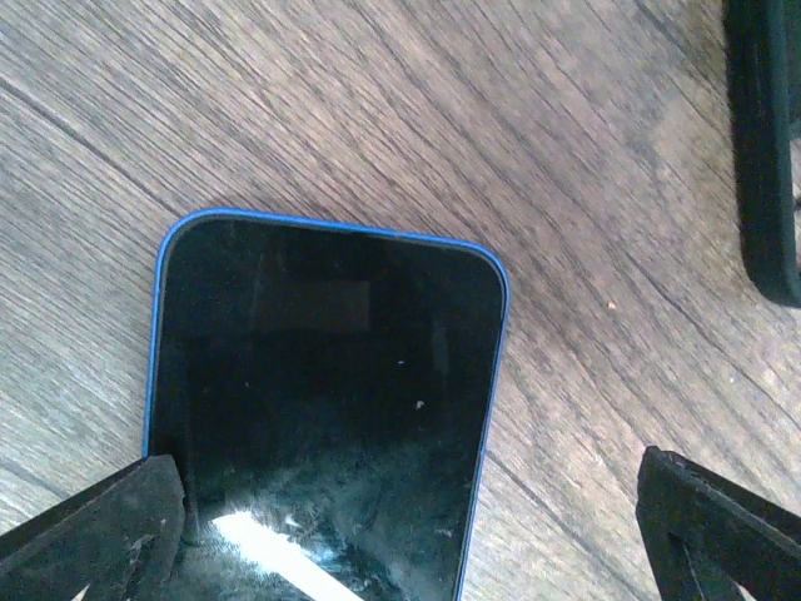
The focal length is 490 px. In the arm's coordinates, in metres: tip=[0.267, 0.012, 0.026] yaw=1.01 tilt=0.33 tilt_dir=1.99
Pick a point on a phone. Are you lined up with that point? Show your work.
Phone: at (327, 353)
Spot straight below the gripper: (397, 454)
Offset right in the image ≈ -0.015 m
Offset up in the image ≈ 0.024 m
Image right, in the arm's axes = (cos(yaw), sin(yaw)) = (cos(1.01), sin(1.01)) = (0.532, 0.847)
Image up, in the arm's axes = (-sin(yaw), cos(yaw)) = (-0.847, 0.532)
Move = offset right * image right + offset up * image up = -0.015 * (0.532, 0.847) + 0.024 * (-0.847, 0.532) = (-0.028, 0.000) m
Goal = tip + move = (0.267, 0.012) + (-0.028, 0.000) = (0.239, 0.012) m
Length of the move = sqrt((-0.028)^2 + 0.000^2) = 0.028 m
Lined up (within 0.02 m)? 0.028 >= 0.02, so no
